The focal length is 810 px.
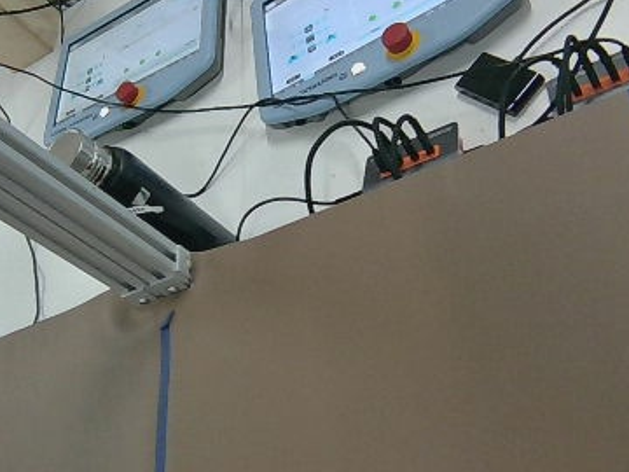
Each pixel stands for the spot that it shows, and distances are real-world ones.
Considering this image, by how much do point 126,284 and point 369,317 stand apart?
0.22 metres

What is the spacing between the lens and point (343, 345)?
1.901 feet

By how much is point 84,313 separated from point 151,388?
131 mm

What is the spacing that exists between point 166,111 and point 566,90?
0.52 m

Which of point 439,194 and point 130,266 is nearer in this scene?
point 439,194

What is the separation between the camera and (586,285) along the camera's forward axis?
508mm

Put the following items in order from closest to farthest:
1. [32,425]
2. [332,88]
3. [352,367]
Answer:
[352,367] → [32,425] → [332,88]

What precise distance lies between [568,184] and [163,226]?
35.2 centimetres

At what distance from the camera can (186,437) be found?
614 millimetres

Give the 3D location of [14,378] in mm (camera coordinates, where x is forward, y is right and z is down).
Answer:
(755, -286, 136)

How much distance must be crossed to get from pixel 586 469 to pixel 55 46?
107.7 cm

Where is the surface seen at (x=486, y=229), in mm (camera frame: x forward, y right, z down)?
(563, 117, -4)

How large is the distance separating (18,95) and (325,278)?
2.779 ft

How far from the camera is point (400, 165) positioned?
0.71m

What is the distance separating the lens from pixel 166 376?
2.145 feet

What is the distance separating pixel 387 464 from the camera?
52.0 centimetres

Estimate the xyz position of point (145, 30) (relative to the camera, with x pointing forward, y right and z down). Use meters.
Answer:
(1.084, -0.230, -0.281)

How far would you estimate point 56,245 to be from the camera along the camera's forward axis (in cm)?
61.8

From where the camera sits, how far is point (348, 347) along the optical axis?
22.68 inches

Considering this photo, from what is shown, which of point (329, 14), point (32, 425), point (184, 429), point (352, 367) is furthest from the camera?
point (329, 14)

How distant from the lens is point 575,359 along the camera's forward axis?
49.0 cm

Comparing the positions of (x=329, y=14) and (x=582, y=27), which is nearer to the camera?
(x=582, y=27)
